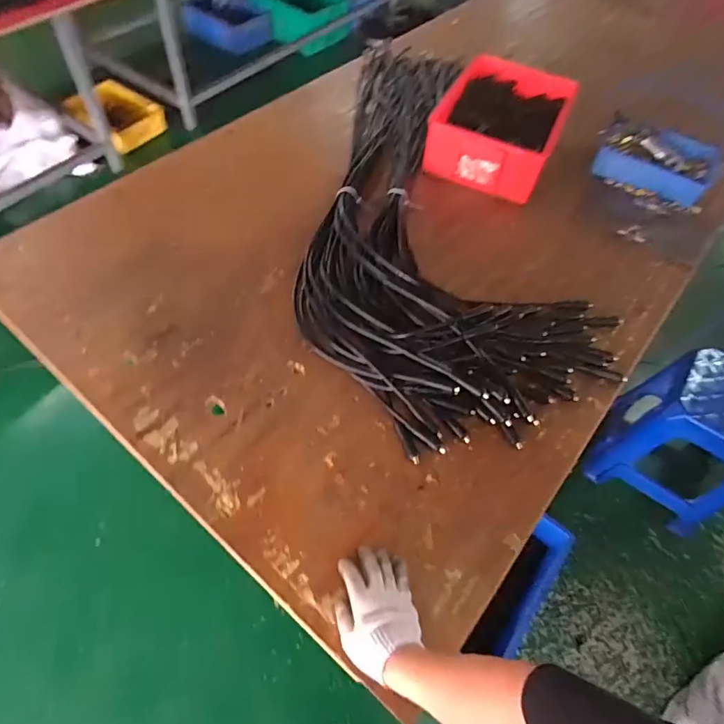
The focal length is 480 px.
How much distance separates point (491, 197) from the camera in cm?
128.6

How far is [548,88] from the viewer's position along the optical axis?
130.6cm

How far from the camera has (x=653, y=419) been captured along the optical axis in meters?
1.513

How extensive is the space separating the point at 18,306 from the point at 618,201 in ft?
4.654

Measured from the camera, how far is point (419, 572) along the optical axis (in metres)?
0.740

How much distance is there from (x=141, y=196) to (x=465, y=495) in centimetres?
105.8

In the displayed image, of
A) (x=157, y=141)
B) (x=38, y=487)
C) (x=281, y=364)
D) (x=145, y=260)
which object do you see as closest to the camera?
(x=281, y=364)

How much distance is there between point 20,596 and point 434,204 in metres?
1.587

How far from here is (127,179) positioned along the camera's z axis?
1.241 m

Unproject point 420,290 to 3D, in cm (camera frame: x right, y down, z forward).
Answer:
(12.2, -14.8, 99.9)

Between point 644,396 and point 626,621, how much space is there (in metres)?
0.716

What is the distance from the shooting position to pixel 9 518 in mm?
1417

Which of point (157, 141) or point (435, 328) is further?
point (157, 141)

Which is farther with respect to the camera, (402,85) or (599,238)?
(402,85)

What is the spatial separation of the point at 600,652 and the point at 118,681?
1.286 m

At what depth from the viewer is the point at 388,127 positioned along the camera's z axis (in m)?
1.336

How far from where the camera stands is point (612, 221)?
126.1cm

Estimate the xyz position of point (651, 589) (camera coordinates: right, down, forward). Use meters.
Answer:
(0.852, 0.672, 1.411)

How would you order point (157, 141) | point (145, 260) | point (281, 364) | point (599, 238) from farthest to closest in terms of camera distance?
point (157, 141), point (599, 238), point (145, 260), point (281, 364)

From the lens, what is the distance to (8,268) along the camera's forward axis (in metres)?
0.992

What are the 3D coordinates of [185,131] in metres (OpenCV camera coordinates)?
(-0.900, -1.172, 2.432)

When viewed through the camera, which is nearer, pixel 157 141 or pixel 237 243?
pixel 237 243

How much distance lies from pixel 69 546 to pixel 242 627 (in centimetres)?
55.6
